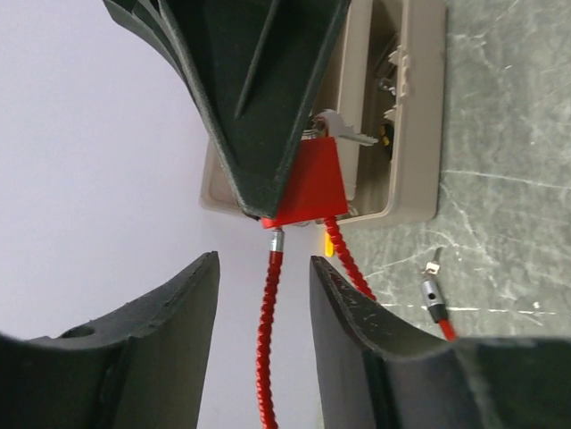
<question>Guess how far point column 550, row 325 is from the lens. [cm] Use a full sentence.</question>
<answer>The distance from the camera to point column 550, row 325 is 43.1cm.</answer>
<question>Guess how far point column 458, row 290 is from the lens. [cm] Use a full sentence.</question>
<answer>The distance from the camera to point column 458, row 290 is 54.9cm.</answer>
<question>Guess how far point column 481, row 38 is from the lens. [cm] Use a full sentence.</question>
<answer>The distance from the camera to point column 481, row 38 is 60.1cm.</answer>
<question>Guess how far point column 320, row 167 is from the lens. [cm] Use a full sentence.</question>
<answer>The distance from the camera to point column 320, row 167 is 14.7cm.</answer>
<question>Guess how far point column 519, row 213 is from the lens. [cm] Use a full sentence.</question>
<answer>The distance from the camera to point column 519, row 213 is 49.0cm.</answer>
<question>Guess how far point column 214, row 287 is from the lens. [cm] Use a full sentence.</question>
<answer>The distance from the camera to point column 214, row 287 is 13.7cm.</answer>
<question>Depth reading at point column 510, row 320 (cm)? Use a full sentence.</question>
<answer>Judging by eye, point column 510, row 320 is 47.2cm from the camera.</answer>
